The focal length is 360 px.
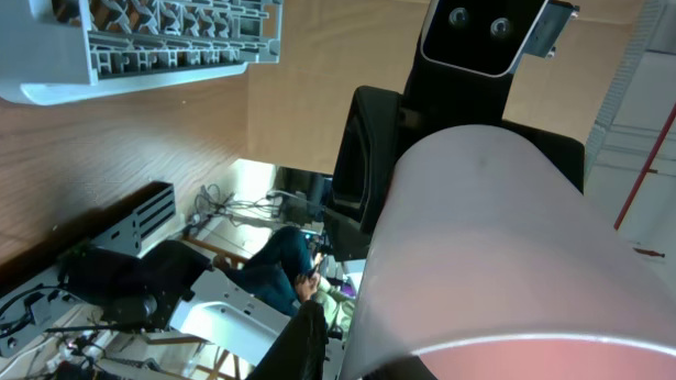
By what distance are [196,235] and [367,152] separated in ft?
8.565

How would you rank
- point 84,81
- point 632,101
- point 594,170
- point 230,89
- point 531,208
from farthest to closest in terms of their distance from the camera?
point 594,170
point 632,101
point 230,89
point 84,81
point 531,208

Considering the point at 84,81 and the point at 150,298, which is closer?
the point at 84,81

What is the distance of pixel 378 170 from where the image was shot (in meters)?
0.119

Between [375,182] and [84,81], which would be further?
[84,81]

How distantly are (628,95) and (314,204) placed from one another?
2.669m

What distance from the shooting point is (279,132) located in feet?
2.959

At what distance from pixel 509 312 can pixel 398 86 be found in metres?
0.793

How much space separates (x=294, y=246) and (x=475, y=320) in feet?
6.874

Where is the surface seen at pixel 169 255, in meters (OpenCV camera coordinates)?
(-0.191, 0.074, 0.402)

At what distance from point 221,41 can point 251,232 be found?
2.380m

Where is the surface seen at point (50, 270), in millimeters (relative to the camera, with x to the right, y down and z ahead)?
(-312, 88, 380)

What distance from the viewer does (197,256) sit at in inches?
16.54

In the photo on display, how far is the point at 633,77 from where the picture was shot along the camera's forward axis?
8.627ft

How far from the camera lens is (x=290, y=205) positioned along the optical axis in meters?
3.438

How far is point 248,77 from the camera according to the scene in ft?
2.807

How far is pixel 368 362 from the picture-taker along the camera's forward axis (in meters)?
0.063

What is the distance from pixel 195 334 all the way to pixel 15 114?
0.926 ft

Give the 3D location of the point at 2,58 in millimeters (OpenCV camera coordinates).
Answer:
(-283, -111, 297)

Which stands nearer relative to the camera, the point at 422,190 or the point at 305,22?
the point at 422,190

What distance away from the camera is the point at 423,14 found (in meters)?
0.732

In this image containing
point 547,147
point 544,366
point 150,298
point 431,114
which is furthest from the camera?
point 150,298

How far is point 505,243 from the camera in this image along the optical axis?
0.217 feet
